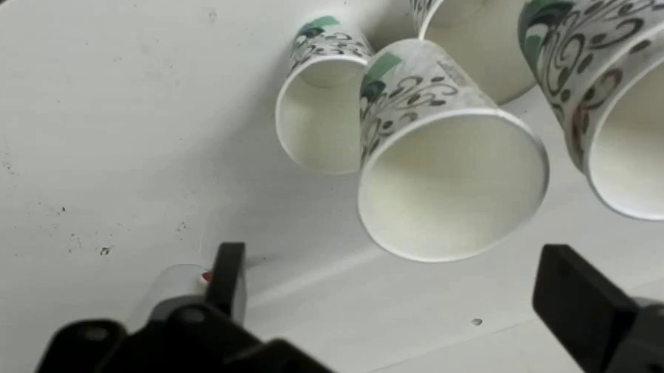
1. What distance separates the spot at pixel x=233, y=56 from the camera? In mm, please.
About 441 mm.
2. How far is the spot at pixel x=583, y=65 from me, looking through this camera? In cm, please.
I'd estimate 23.7 cm.
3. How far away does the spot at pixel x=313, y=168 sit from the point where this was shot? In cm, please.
I'd say 37.6 cm.
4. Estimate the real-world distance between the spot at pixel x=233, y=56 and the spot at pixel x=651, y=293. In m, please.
It comes to 0.544 m.
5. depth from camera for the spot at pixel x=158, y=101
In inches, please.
Somewhere near 18.1 in.
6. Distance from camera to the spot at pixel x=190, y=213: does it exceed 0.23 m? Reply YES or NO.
YES
